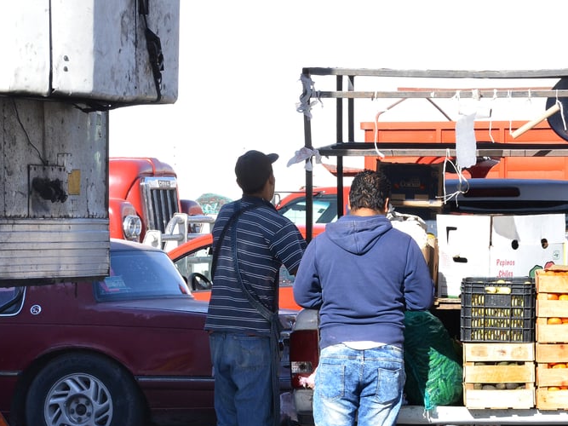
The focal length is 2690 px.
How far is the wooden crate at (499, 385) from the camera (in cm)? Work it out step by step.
Edge pixels: (463, 386), (534, 386)
Actual size ≈ 36.5 cm
Size in pixels = 534 - 463 = 71 px
Distance from the camera = focal length · actual size / size in pixels = 2690 · 36.5 / 71 = 1382.9 cm
